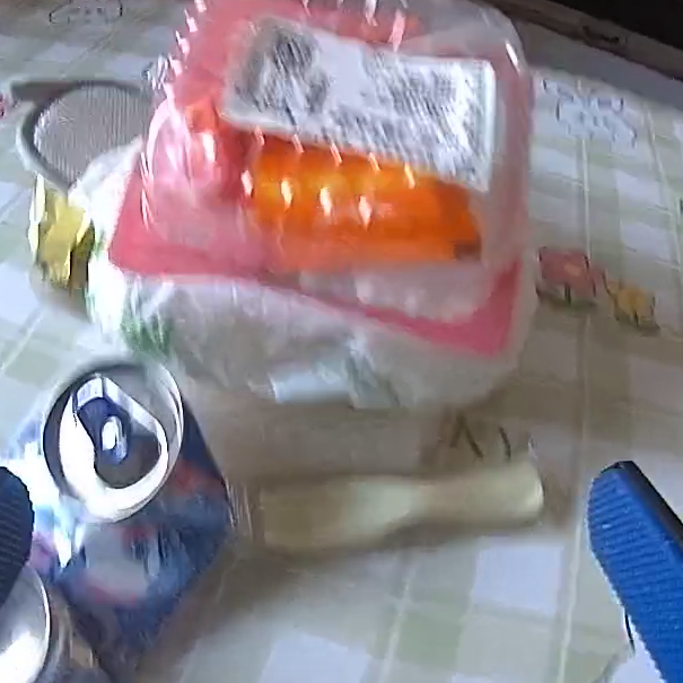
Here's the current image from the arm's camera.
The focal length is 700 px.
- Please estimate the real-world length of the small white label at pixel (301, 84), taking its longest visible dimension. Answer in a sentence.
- Judging from the image, the small white label at pixel (301, 84) is about 3.2 in long.
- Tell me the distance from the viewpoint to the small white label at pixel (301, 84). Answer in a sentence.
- The distance between the lens and the small white label at pixel (301, 84) is 8.2 in.
